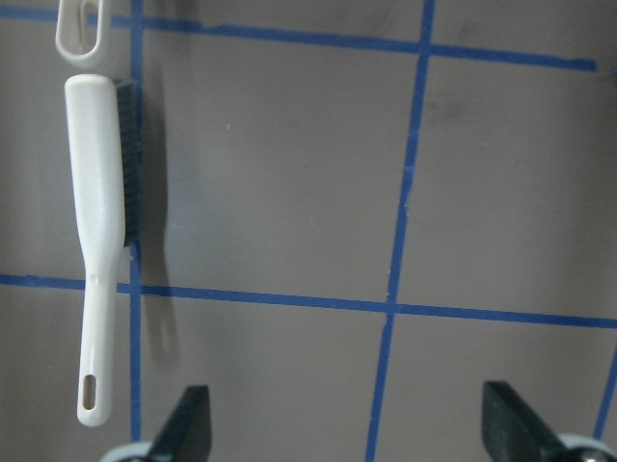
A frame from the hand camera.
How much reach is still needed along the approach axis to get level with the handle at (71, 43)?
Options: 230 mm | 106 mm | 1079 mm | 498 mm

230 mm

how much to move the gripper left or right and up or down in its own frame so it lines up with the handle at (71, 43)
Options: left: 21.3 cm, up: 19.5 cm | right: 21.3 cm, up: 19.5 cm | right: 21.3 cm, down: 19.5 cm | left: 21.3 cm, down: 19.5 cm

left: 21.3 cm, up: 19.5 cm

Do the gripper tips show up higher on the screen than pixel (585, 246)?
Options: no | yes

no

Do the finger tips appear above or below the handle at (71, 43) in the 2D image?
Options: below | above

below

